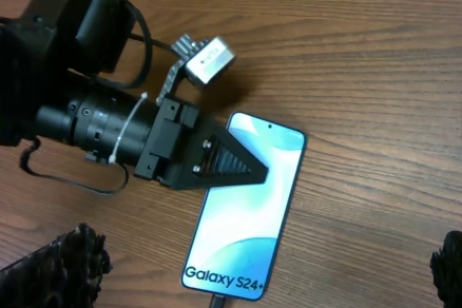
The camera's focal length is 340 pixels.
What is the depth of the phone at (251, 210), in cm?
31.1
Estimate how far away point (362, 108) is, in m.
0.32
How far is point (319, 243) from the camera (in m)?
0.30
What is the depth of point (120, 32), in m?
0.28
